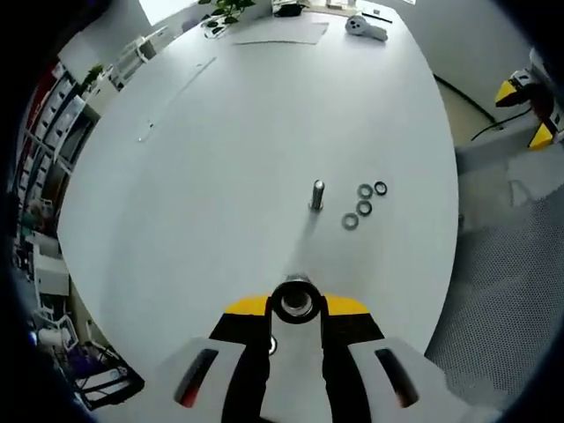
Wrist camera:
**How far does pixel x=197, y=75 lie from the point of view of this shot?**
Approximately 32.4 cm.

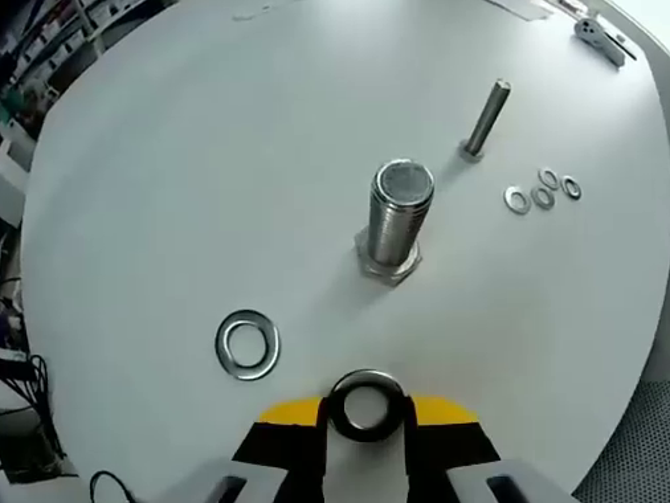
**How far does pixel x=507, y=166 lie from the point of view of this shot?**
Approximately 15.9 cm.

